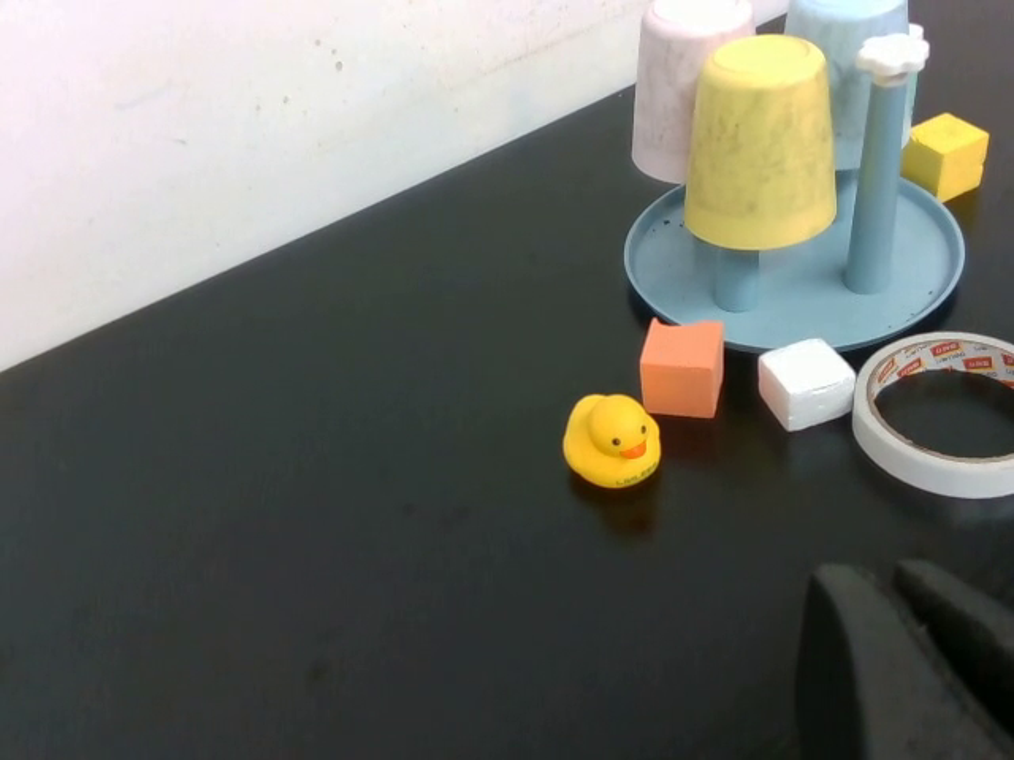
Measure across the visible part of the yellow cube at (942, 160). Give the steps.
Real size ~ 4.7 cm
Endpoints: (928, 190), (963, 121)
Size in pixels = sqrt((963 - 928)**2 + (190 - 121)**2) = 77 px
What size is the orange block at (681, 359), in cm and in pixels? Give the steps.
Real size ~ 4.5 cm
Endpoints: (680, 415), (683, 326)
Size in pixels = sqrt((683 - 680)**2 + (415 - 326)**2) = 89 px
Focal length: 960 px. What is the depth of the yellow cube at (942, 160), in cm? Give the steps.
Depth = focal length * real size / size in pixels = 960 * 4.7 / 77 = 58.6 cm
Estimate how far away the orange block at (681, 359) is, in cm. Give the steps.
Depth = focal length * real size / size in pixels = 960 * 4.5 / 89 = 48.5 cm
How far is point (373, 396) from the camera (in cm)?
53.2
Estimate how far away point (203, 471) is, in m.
0.505
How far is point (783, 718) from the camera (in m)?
0.363
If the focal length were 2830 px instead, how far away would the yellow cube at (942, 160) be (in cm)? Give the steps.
Depth = focal length * real size / size in pixels = 2830 * 4.7 / 77 = 172.7 cm
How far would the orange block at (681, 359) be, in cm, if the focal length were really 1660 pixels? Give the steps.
Depth = focal length * real size / size in pixels = 1660 * 4.5 / 89 = 83.9 cm
